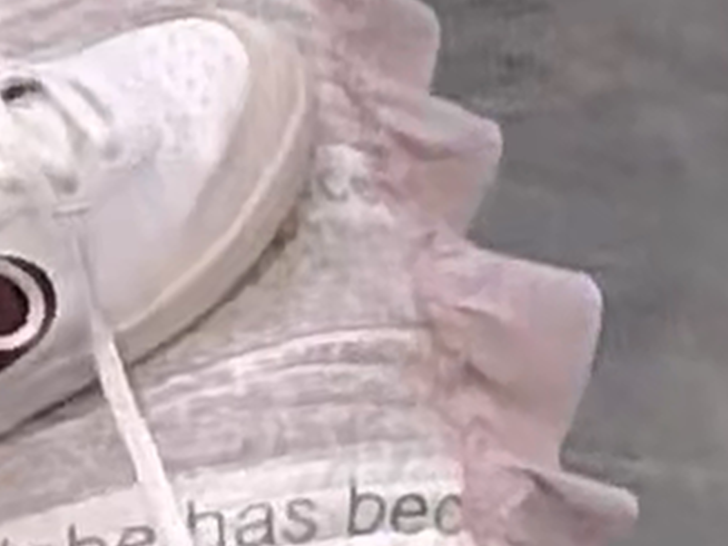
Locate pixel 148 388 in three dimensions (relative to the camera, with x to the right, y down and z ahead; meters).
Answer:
(-0.068, 0.037, 0.532)

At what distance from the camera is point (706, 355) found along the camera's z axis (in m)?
1.143

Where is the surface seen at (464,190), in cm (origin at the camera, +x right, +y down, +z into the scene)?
(4.0, -3.2, 65.9)

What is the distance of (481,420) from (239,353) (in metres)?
0.089

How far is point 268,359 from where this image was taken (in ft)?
1.771

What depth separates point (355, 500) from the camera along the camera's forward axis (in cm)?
51.6

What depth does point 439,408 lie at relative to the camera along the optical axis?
55.9 centimetres

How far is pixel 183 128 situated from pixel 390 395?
109 mm

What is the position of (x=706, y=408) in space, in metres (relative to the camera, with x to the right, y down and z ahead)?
(0.233, 0.092, 1.121)

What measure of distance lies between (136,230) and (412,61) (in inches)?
7.68

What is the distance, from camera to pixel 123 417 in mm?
517

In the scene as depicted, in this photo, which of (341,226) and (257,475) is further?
(341,226)

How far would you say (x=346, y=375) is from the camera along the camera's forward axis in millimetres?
543

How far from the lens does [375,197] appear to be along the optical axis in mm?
611

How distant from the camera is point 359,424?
0.533 metres

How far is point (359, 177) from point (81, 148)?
11.8 centimetres

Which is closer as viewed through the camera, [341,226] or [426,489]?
[426,489]

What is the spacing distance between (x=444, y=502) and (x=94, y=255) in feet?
0.441

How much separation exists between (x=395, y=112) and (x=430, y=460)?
16.7cm

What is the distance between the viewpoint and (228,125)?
55.1 centimetres
